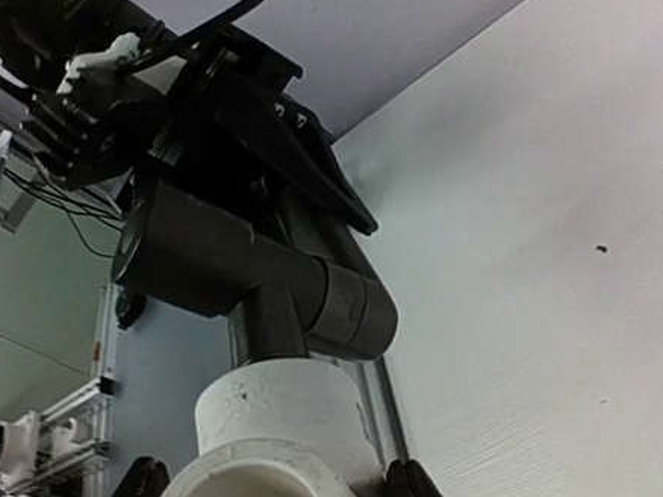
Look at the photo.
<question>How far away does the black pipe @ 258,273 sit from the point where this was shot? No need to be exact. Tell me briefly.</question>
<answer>Approximately 13 centimeters.</answer>
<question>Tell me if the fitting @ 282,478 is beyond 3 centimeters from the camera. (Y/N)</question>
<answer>Y</answer>
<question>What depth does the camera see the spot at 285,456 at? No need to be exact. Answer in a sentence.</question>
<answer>That's 8 centimeters.</answer>
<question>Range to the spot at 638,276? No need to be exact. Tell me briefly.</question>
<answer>Somewhere near 39 centimeters.</answer>
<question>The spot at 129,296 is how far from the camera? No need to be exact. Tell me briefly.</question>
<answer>Close to 86 centimeters.</answer>
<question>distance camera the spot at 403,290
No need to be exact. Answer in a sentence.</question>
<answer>Its depth is about 55 centimeters.</answer>
